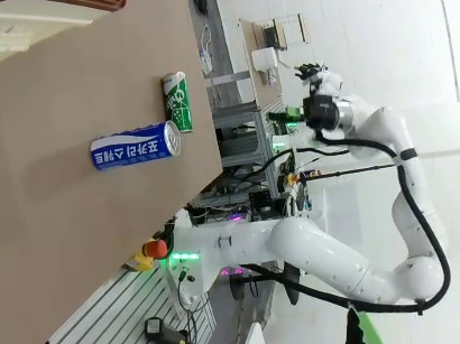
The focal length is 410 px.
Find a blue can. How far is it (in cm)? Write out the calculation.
Pixel: (154, 141)
Edges: (131, 130), (139, 161)
Size in pixels = √((139 − 131)² + (161 − 130)²) = 32 px
True size ≈ 4.7 cm
Depth = focal length × true size / size in pixels = 410 × 4.7 / 32 = 60.2 cm
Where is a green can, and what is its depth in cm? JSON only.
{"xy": [174, 82], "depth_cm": 82.9}
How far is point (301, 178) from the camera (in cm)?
335.7
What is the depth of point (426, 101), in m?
3.70
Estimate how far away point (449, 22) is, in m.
3.30
